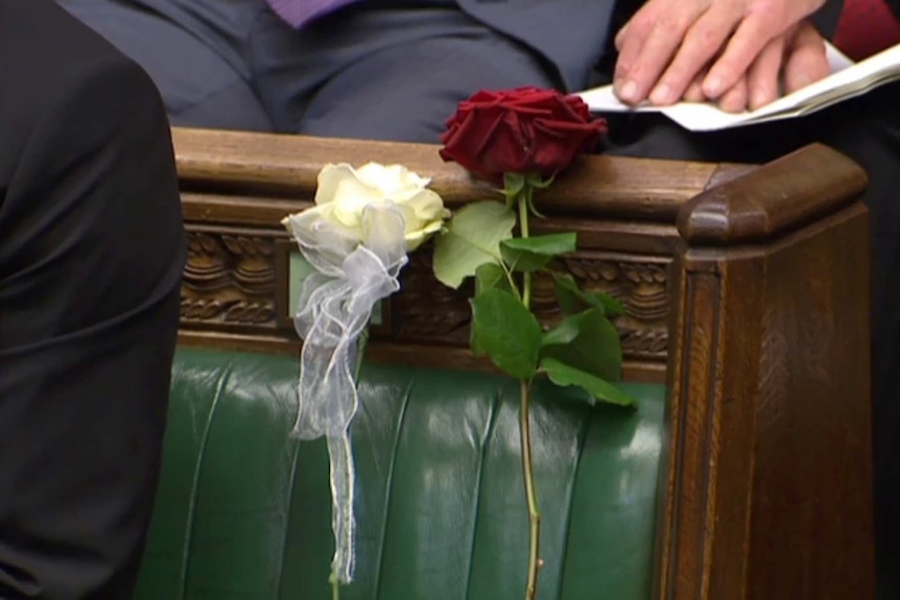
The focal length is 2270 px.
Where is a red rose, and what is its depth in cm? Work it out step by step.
Location: (520, 132)
Edges: (441, 140), (606, 125)
Apparent size = sqrt((606 - 441)^2 + (140 - 125)^2) = 166 px
Physical size: about 9.2 cm
Distance from the camera = focal length * physical size / apparent size = 2270 * 9.2 / 166 = 125.8 cm
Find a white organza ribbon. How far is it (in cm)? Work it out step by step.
Location: (338, 340)
Edges: (332, 572), (370, 206)
Apparent size = sqrt((370 - 332)^2 + (572 - 206)^2) = 368 px
Physical size: about 21.3 cm
Distance from the camera = focal length * physical size / apparent size = 2270 * 21.3 / 368 = 131.4 cm
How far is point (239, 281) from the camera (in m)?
1.38
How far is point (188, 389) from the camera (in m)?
1.39
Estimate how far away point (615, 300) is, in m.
1.31
